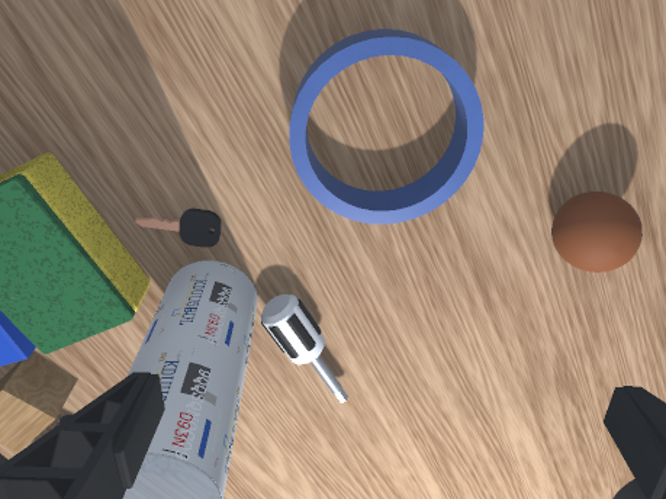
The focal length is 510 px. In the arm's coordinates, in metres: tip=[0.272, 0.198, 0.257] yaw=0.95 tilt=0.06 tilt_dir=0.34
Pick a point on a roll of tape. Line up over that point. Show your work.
Roll of tape: at (411, 193)
Going straight down, the gripper lands at: (347, 136)
Gap right in the picture: about 0.034 m
Gap up in the picture: about -0.027 m
Picture right, in the arm's axes = (cos(yaw), sin(yaw)) = (cos(0.95), sin(0.95)) = (0.582, 0.813)
Picture up, in the arm's axes = (-sin(yaw), cos(yaw)) = (-0.813, 0.582)
Move = gap right * picture right + gap up * picture up = 0.034 * (0.582, 0.813) + (-0.027) * (-0.813, 0.582) = (0.042, 0.012) m
Goal = tip + move = (0.272, 0.198) + (0.042, 0.012) = (0.314, 0.210) m
Distance to move = sqrt(0.042^2 + 0.012^2) = 0.044 m
Lined up already (within 0.02 m)? 0.044 >= 0.02, so no
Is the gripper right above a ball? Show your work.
Ball: at (597, 231)
Going straight down, the gripper lands at: (347, 136)
Gap right in the picture: about 0.122 m
Gap up in the picture: about -0.035 m
Picture right, in the arm's axes = (cos(yaw), sin(yaw)) = (cos(0.95), sin(0.95)) = (0.582, 0.813)
Picture up, in the arm's axes = (-sin(yaw), cos(yaw)) = (-0.813, 0.582)
Move = gap right * picture right + gap up * picture up = 0.122 * (0.582, 0.813) + (-0.035) * (-0.813, 0.582) = (0.099, 0.079) m
Goal = tip + move = (0.272, 0.198) + (0.099, 0.079) = (0.371, 0.277) m
Distance to move = sqrt(0.099^2 + 0.079^2) = 0.127 m
Lined up (within 0.02 m)? 0.127 >= 0.02, so no
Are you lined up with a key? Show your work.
Key: at (189, 227)
Going straight down, the gripper lands at: (347, 136)
Gap right in the picture: about -0.086 m
Gap up in the picture: about -0.052 m
Picture right, in the arm's axes = (cos(yaw), sin(yaw)) = (cos(0.95), sin(0.95)) = (0.582, 0.813)
Picture up, in the arm's axes = (-sin(yaw), cos(yaw)) = (-0.813, 0.582)
Move = gap right * picture right + gap up * picture up = -0.086 * (0.582, 0.813) + (-0.052) * (-0.813, 0.582) = (-0.008, -0.100) m
Goal = tip + move = (0.272, 0.198) + (-0.008, -0.100) = (0.264, 0.098) m
Distance to move = sqrt((-0.008)^2 + (-0.100)^2) = 0.100 m
Lined up (within 0.02 m)? 0.100 >= 0.02, so no
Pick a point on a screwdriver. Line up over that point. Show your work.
Screwdriver: at (299, 337)
Going straight down, the gripper lands at: (347, 136)
Gap right in the picture: about -0.025 m
Gap up in the picture: about -0.113 m
Picture right, in the arm's axes = (cos(yaw), sin(yaw)) = (cos(0.95), sin(0.95)) = (0.582, 0.813)
Picture up, in the arm's axes = (-sin(yaw), cos(yaw)) = (-0.813, 0.582)
Move = gap right * picture right + gap up * picture up = -0.025 * (0.582, 0.813) + (-0.113) * (-0.813, 0.582) = (0.077, -0.086) m
Goal = tip + move = (0.272, 0.198) + (0.077, -0.086) = (0.349, 0.112) m
Distance to move = sqrt(0.077^2 + (-0.086)^2) = 0.115 m
Lined up already (within 0.02 m)? 0.115 >= 0.02, so no
